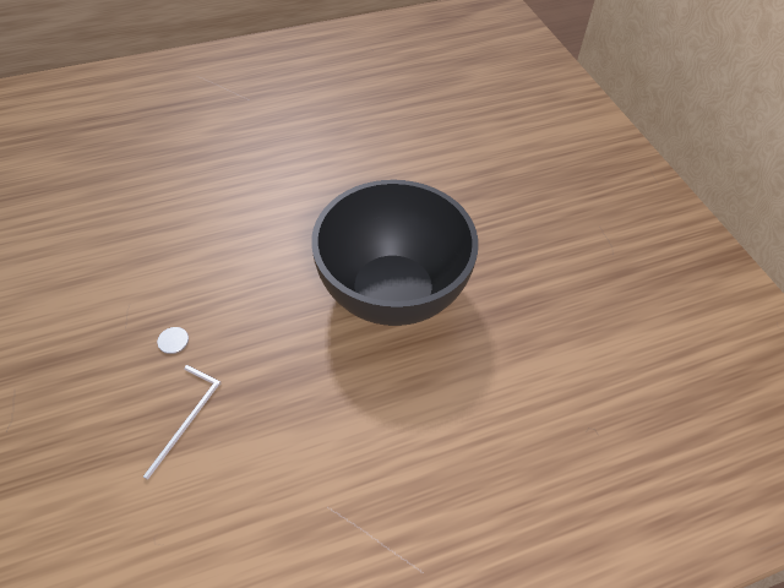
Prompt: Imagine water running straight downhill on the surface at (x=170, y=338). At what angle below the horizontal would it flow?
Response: ~0 deg

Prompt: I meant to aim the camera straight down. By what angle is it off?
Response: ~36 deg

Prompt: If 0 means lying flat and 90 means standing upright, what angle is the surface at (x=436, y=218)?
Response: ~74 deg

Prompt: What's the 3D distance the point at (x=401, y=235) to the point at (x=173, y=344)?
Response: ~163 mm

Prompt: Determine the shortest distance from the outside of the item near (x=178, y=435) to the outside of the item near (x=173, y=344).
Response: ~12 mm

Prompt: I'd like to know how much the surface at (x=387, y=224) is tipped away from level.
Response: ~60 deg

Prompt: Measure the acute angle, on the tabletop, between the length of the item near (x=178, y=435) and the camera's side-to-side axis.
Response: ~63 deg

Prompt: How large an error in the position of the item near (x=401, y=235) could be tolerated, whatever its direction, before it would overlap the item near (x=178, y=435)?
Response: ~83 mm

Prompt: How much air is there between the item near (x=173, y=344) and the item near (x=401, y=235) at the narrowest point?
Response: ~92 mm

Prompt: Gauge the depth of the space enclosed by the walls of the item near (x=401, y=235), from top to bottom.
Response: ~47 mm

